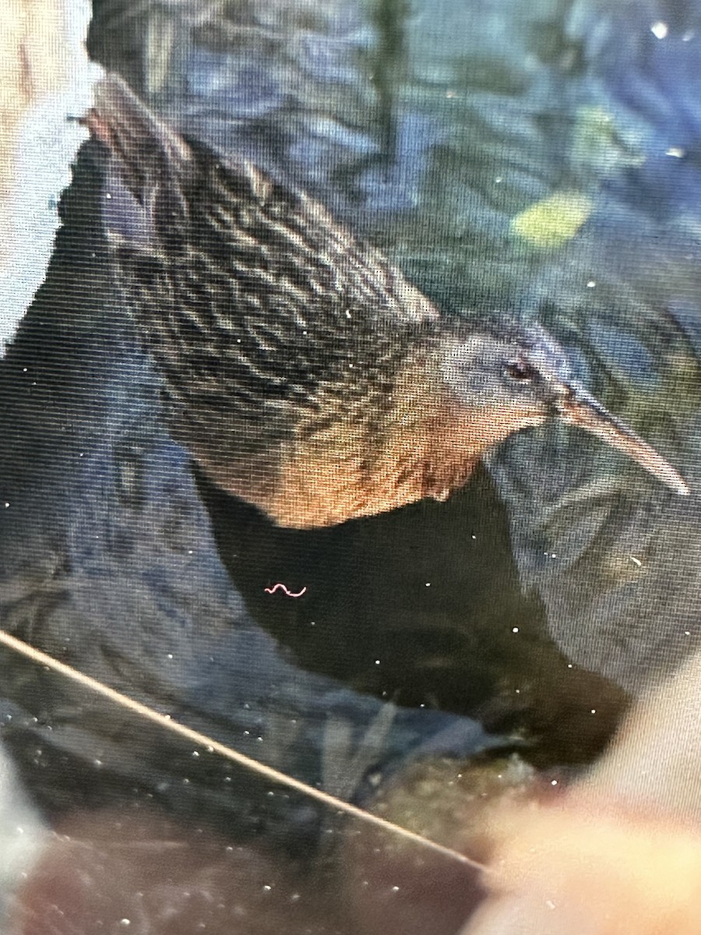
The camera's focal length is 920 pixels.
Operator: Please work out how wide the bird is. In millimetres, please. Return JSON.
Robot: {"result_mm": 76}
